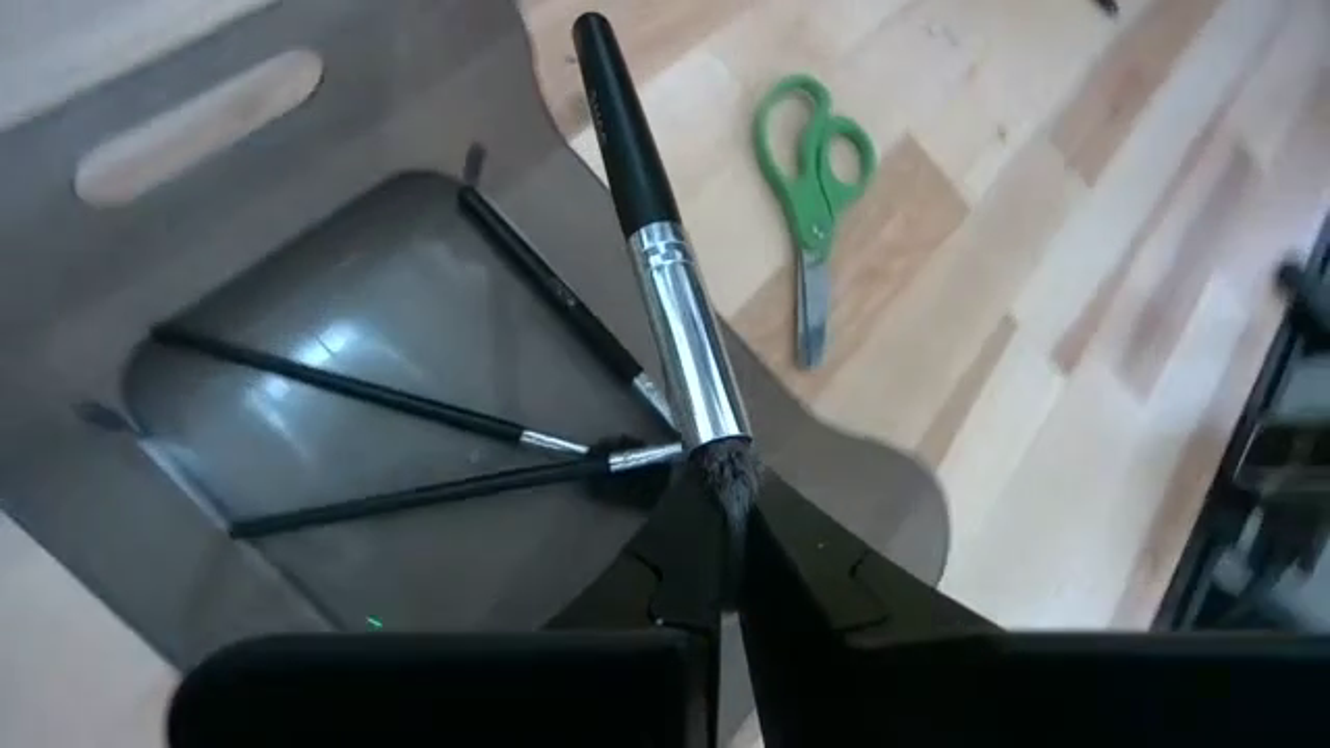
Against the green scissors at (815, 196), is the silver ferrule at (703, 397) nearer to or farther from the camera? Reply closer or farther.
Closer
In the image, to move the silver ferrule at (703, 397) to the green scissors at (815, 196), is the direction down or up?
Up
